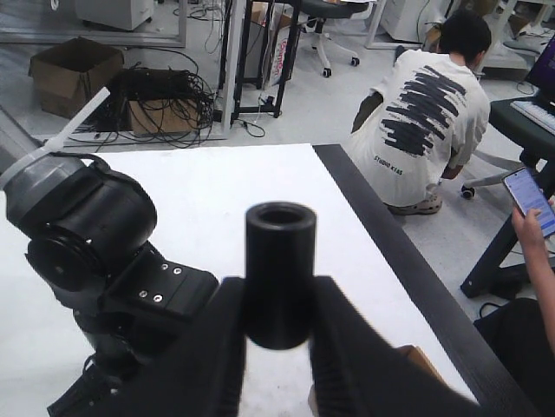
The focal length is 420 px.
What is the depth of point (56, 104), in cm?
203.1
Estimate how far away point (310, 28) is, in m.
3.04
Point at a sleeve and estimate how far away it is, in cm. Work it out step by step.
Location: (469, 132)
Edges: (448, 166), (488, 100)
Size in pixels = √((488 − 448)² + (166 − 100)²) = 77 px
Actual size ≈ 29.4 cm
Distance = focal length × actual size / size in pixels = 420 × 29.4 / 77 = 160.4 cm
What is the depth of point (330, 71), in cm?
291.6
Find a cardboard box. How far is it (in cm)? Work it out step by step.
Location: (70, 71)
Edges: (40, 98), (98, 43)
Size in pixels = √((98 − 40)² + (98 − 43)²) = 80 px
Actual size ≈ 38.9 cm
Distance = focal length × actual size / size in pixels = 420 × 38.9 / 80 = 204.2 cm
